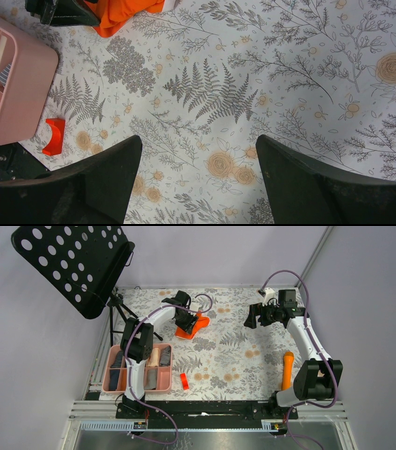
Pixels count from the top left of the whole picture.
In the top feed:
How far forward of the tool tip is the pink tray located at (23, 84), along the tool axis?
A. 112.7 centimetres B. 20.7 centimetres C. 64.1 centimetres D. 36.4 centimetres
B. 20.7 centimetres

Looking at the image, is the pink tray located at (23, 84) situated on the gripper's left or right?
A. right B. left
B. left

